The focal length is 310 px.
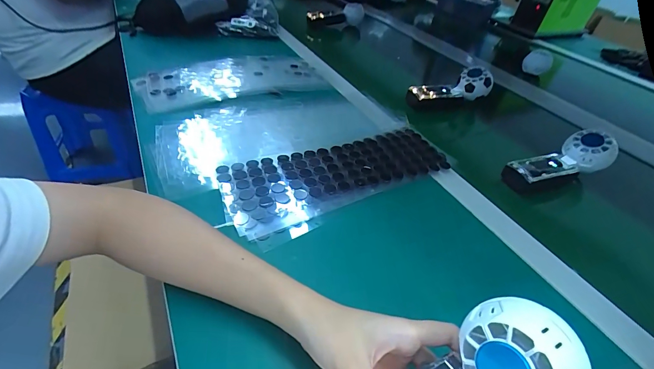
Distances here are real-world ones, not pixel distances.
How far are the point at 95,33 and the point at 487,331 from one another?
1187 mm

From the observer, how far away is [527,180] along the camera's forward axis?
0.418 m

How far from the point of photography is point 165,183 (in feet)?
1.251

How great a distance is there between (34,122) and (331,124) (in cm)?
130.3

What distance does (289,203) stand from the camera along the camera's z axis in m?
0.367

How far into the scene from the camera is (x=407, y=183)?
1.368ft

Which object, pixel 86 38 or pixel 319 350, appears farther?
pixel 86 38

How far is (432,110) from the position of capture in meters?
0.594

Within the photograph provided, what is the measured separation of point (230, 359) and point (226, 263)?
8.3cm

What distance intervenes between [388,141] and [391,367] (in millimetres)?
319

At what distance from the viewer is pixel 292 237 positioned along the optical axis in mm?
341

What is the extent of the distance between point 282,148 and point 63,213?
258mm

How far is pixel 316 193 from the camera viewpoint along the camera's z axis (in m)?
0.381

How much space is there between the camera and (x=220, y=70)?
0.610 meters

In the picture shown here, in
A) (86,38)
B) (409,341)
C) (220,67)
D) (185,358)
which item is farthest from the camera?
(86,38)

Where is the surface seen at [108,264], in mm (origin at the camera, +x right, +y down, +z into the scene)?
(-534, 195, 771)

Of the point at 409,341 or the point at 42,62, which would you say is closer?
the point at 409,341

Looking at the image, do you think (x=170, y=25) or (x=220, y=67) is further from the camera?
(x=170, y=25)

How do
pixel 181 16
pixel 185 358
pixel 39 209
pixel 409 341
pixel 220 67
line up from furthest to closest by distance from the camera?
pixel 181 16 > pixel 220 67 > pixel 185 358 > pixel 39 209 > pixel 409 341

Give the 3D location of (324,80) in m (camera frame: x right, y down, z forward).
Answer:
(-0.004, -0.207, 0.624)

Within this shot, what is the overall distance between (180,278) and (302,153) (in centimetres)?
22.7

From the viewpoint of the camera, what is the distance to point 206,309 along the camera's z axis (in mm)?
274

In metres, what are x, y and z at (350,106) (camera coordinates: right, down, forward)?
(0.042, -0.139, 0.555)
